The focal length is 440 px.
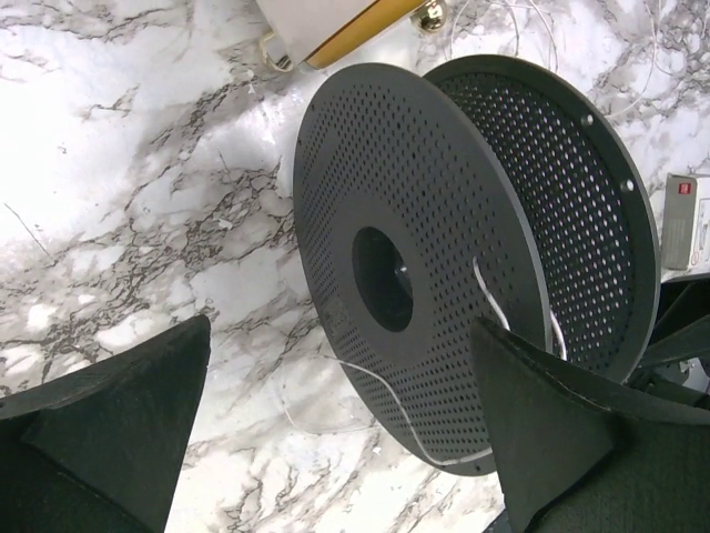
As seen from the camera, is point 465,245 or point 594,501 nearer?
point 594,501

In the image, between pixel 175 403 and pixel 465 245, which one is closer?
pixel 175 403

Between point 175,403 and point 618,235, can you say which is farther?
point 618,235

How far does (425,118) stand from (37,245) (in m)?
0.213

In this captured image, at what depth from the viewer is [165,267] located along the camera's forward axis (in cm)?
26.3

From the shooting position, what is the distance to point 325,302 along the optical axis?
0.283m

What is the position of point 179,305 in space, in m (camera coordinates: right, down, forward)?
(-0.112, 0.021, 0.269)

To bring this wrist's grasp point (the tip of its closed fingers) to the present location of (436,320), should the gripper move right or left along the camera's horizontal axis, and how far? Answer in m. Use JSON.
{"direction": "right", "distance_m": 0.040}

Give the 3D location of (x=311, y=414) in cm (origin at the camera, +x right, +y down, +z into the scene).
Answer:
(-3.6, 10.8, 32.7)

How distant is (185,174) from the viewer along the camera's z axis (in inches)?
10.27

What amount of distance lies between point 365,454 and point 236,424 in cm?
11.7

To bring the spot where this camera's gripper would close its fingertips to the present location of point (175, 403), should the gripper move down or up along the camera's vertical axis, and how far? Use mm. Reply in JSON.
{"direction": "down", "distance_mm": 18}

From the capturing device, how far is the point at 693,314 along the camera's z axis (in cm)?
21.3

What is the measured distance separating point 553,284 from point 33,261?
0.263m

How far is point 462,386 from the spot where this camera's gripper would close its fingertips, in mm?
68

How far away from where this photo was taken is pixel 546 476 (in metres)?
0.089

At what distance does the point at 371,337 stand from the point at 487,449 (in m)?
0.086

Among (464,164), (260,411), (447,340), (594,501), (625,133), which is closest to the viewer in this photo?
(594,501)

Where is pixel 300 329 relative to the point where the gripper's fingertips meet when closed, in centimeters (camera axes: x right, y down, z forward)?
(-3.5, 2.2, 16.4)

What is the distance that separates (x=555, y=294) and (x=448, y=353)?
0.056 meters

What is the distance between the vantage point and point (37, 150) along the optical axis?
0.224 meters

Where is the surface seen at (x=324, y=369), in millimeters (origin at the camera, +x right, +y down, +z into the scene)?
(-26, 73, 327)

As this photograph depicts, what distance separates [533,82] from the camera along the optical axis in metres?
0.181

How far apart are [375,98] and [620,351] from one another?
14.4 cm

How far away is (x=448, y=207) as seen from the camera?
0.164m

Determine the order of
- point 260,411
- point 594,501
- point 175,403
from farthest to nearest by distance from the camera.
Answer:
1. point 260,411
2. point 175,403
3. point 594,501

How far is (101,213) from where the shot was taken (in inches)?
9.53
